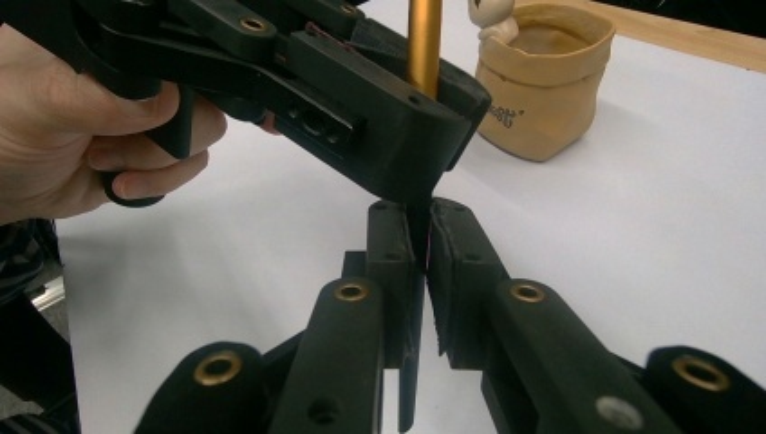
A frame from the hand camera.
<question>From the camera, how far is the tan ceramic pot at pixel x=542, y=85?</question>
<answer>0.226 metres</answer>
